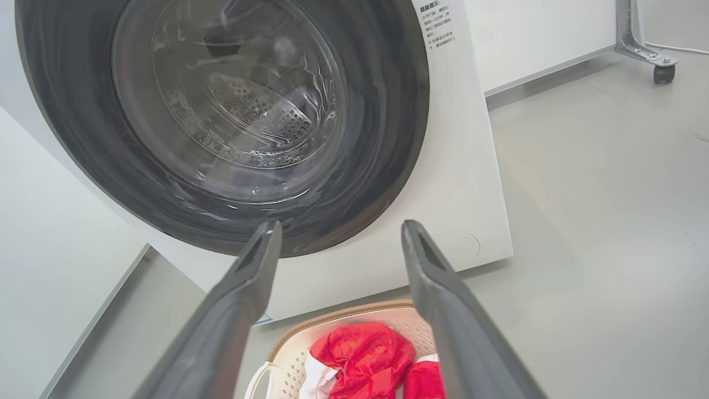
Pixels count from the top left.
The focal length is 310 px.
**Question:** Which is the more faraway one, point (593, 224) or the basket @ (290, 373)?
**Answer:** point (593, 224)

**Question:** Estimate the depth separation of point (509, 64) relative to point (204, 103). Use cm. Digits only.
**Answer:** 56.0

**Question:** Please tell me the depth of point (489, 31) as seen from the camera. Use cm. Digits only.
**Answer:** 96.1

**Question:** Is point (496, 34) at a shallower depth than point (687, 388)? Yes or no?
**Answer:** No

**Question:** What's the range from the camera to point (315, 396), in cm? Digits only.
**Answer:** 42.4

**Question:** Based on this photo, what's the distance between point (204, 103) and the basket @ (290, 373), in cm? Digits only.
**Answer:** 43.9

